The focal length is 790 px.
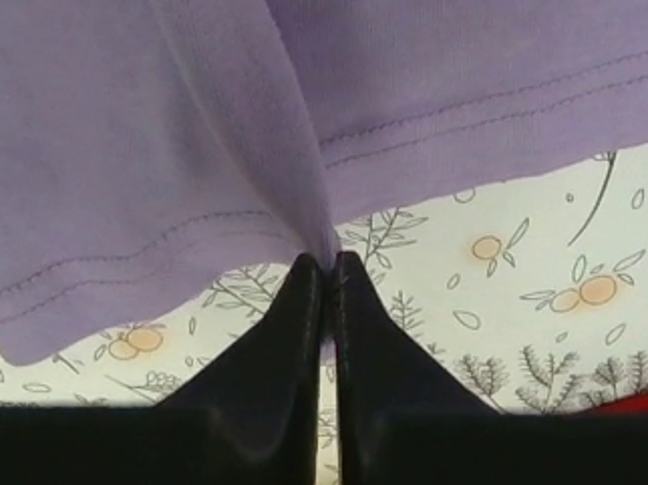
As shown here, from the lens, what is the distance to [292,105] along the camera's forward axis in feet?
0.529

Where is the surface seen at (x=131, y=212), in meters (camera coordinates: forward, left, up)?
(0.187, 0.045, 0.007)

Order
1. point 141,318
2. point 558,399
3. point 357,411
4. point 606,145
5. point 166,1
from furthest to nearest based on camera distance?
1. point 558,399
2. point 141,318
3. point 606,145
4. point 166,1
5. point 357,411

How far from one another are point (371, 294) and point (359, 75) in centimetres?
6.5

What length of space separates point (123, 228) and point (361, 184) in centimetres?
5.8

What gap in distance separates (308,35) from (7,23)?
59 millimetres

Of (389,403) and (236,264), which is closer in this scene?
(389,403)

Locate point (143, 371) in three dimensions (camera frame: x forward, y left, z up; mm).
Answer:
(234, 52, -37)

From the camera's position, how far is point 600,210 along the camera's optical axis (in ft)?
0.683

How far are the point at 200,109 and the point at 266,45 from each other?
0.021m

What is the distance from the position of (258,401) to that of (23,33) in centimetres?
10.7

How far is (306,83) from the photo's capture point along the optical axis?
165mm

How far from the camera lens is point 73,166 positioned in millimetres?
177

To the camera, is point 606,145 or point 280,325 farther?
point 606,145

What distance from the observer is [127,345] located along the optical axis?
0.737ft

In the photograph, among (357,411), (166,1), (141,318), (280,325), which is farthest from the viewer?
(141,318)

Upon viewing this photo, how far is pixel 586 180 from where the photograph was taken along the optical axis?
0.200 meters

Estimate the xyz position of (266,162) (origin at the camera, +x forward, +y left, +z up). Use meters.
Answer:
(0.170, 0.012, 0.018)

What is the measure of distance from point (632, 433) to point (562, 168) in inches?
6.70

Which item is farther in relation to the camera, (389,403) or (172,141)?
(172,141)

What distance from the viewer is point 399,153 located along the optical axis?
182mm

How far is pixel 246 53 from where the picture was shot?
154 millimetres

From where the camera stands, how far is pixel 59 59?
15.7cm
